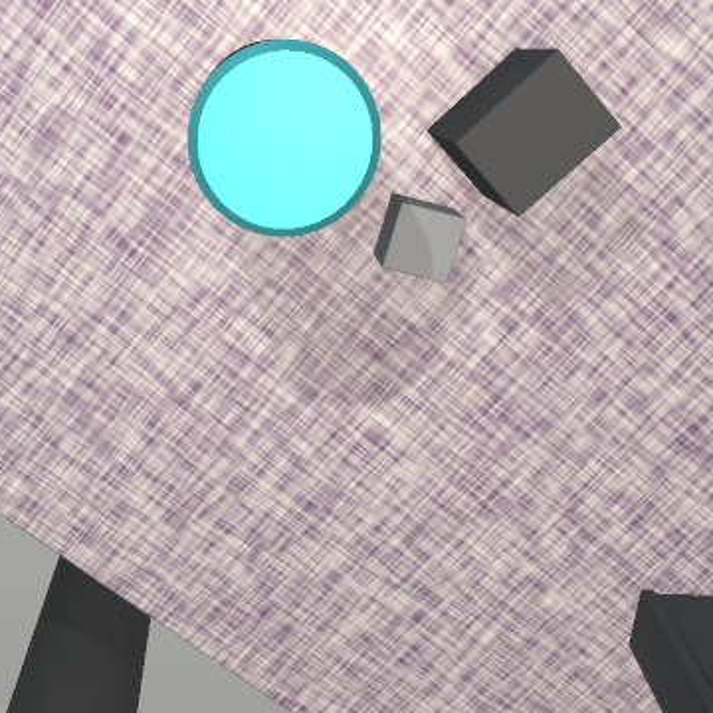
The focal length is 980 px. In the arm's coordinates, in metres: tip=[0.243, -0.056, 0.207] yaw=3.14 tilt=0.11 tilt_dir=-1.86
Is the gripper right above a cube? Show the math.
Cube: at (418, 238)
Where the gripper would land: (237, 183)
Offset right in the picture: about 0.086 m
Offset up in the picture: about -0.035 m
Picture right, in the arm's axes = (cos(yaw), sin(yaw)) = (cos(3.14), sin(3.14)) = (-1.000, 0.002)
Picture up, in the arm's axes = (-sin(yaw), cos(yaw)) = (-0.002, -1.000)
Move = offset right * picture right + offset up * picture up = 0.086 * (-1.000, 0.002) + (-0.035) * (-0.002, -1.000) = (-0.086, 0.035) m
Goal = tip + move = (0.243, -0.056) + (-0.086, 0.035) = (0.157, -0.021) m
Length of the move = sqrt((-0.086)^2 + 0.035^2) = 0.093 m
Lined up (within 0.02 m)? 0.093 >= 0.02, so no
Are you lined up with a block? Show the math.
Block: at (523, 127)
Where the gripper would land: (237, 183)
Offset right in the picture: about 0.121 m
Offset up in the picture: about 0.019 m
Picture right, in the arm's axes = (cos(yaw), sin(yaw)) = (cos(3.14), sin(3.14)) = (-1.000, 0.002)
Picture up, in the arm's axes = (-sin(yaw), cos(yaw)) = (-0.002, -1.000)
Move = offset right * picture right + offset up * picture up = 0.121 * (-1.000, 0.002) + 0.019 * (-0.002, -1.000) = (-0.121, -0.019) m
Goal = tip + move = (0.243, -0.056) + (-0.121, -0.019) = (0.122, -0.075) m
Length of the move = sqrt((-0.121)^2 + (-0.019)^2) = 0.122 m
Lined up (within 0.02 m)? 0.122 >= 0.02, so no
